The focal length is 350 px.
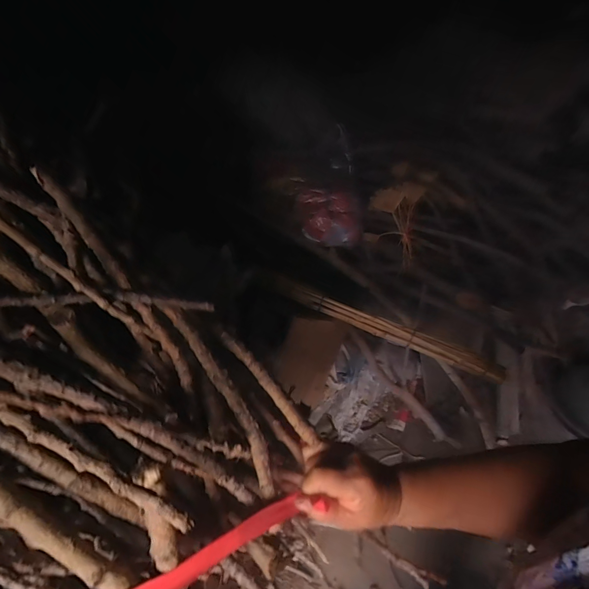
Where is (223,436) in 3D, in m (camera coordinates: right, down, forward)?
(-0.071, 0.141, 0.354)

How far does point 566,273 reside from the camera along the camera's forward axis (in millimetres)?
1316

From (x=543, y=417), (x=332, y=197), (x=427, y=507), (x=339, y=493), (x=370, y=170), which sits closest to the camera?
(x=339, y=493)

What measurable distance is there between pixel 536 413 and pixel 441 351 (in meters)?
1.202

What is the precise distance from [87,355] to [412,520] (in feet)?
1.202

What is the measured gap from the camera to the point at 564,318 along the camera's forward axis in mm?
1576

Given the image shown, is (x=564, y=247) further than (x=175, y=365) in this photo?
Yes

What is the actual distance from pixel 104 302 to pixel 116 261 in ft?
0.143

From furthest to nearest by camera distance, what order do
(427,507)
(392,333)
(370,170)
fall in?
(370,170)
(392,333)
(427,507)

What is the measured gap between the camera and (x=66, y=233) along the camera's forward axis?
0.333m

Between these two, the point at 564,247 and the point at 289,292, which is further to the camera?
the point at 564,247

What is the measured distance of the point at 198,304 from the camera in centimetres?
34.8

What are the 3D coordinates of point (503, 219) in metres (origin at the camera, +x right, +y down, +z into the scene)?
(0.669, -0.239, 1.133)

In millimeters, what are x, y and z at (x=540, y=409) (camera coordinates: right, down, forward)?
(1089, 511, 1568)

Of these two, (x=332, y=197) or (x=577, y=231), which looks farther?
(x=577, y=231)

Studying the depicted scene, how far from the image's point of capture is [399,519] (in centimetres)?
37.8

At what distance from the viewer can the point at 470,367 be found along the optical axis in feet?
2.357

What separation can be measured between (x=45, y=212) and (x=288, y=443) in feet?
1.107

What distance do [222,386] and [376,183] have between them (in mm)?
1062

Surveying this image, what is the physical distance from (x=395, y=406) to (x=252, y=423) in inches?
52.68

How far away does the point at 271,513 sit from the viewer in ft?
1.084

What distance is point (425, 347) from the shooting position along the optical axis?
2.444 feet

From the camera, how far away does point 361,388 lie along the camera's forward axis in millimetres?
1377
